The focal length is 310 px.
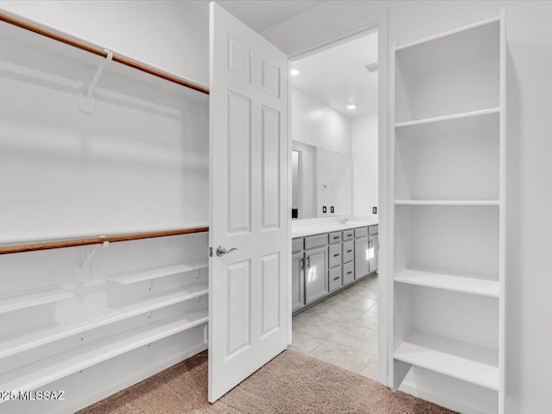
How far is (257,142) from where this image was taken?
7.13 ft

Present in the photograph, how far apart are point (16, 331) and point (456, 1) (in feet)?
9.63

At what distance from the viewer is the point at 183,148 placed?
2361 mm

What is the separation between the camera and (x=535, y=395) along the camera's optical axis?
4.96 ft

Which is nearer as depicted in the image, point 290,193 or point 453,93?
point 453,93

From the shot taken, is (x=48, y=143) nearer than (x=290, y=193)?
Yes

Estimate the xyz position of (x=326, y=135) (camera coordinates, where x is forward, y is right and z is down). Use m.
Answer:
(4.81, 0.79, -1.11)

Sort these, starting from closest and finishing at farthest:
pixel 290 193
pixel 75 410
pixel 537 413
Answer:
pixel 537 413 → pixel 75 410 → pixel 290 193

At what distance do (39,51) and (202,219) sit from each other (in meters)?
1.37

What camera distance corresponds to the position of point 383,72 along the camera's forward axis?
2001mm

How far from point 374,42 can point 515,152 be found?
6.02 feet

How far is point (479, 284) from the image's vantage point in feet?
5.02

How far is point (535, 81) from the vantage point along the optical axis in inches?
59.9

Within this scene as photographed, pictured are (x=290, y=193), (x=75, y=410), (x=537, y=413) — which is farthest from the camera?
(x=290, y=193)

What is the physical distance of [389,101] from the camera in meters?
1.86

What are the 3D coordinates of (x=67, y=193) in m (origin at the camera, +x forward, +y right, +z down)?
(1.77, -1.14, -0.07)

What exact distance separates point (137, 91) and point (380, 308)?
212 centimetres

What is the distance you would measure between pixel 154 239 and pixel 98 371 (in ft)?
2.72

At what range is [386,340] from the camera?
1980 mm

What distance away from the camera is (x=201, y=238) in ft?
8.10

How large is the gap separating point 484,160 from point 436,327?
3.37 feet

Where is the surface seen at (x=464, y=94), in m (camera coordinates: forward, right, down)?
(1.77, 1.10, -0.66)

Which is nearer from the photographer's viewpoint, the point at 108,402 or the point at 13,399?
the point at 13,399
